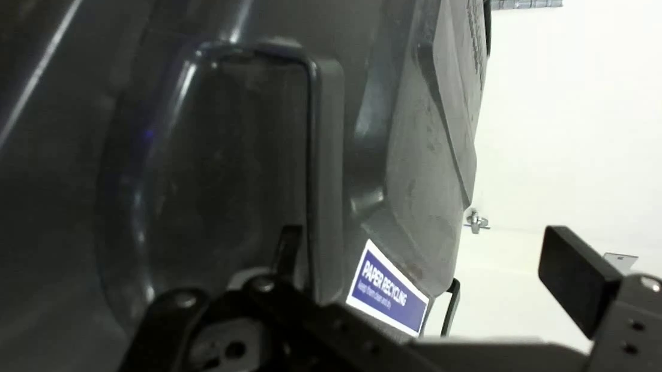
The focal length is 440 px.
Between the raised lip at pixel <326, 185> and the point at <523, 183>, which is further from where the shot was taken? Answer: the point at <523, 183>
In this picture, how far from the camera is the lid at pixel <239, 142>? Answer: 14.9 cm
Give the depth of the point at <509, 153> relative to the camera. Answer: 141.0 cm
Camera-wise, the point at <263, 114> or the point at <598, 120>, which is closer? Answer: the point at <263, 114>
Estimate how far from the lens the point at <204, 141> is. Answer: 14.0 cm
